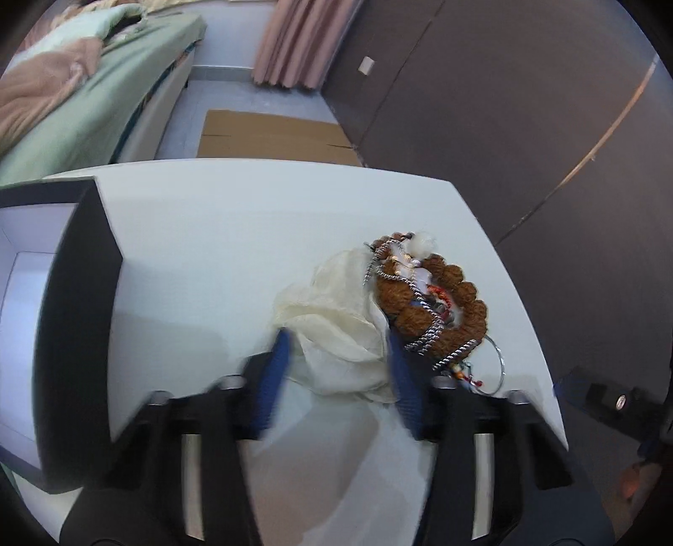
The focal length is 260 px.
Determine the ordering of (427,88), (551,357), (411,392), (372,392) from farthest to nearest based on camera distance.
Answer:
(427,88) > (551,357) > (372,392) > (411,392)

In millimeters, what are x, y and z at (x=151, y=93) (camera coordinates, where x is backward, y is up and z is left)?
(-428, 468, 489)

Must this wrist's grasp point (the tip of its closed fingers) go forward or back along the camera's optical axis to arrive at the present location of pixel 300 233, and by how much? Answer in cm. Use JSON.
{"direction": "forward", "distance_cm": 3.6}

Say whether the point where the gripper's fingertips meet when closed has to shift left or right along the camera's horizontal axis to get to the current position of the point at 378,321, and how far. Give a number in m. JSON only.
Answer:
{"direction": "right", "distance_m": 0.020}

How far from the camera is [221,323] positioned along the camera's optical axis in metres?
0.118

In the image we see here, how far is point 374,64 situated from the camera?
0.909m

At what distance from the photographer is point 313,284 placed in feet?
0.452

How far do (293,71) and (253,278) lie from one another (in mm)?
1520

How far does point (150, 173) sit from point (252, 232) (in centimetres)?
9.7

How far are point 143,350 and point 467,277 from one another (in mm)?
240

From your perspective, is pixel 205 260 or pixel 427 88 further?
pixel 427 88

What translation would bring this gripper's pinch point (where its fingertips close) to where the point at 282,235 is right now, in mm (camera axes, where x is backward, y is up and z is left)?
(-30, 56, 34)

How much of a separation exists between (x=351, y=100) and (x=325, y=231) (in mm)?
1248

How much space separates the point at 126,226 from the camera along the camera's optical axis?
119 mm

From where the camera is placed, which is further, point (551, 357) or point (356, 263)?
point (551, 357)

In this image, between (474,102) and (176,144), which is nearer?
(474,102)

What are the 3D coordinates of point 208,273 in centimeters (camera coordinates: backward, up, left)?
(-12.9, -0.2, 6.9)

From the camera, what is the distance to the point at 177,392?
9.2cm

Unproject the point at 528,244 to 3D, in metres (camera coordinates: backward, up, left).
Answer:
(-0.494, 0.060, -0.459)

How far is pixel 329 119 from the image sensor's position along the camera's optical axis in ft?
4.061

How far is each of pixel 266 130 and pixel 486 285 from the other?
1081 mm

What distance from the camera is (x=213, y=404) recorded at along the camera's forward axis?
64mm

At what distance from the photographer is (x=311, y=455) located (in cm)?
10.0

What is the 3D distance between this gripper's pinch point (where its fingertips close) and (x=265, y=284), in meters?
0.048

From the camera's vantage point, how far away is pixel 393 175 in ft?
0.818

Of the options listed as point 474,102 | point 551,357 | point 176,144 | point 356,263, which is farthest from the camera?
point 176,144

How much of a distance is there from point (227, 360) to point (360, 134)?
1.189 m
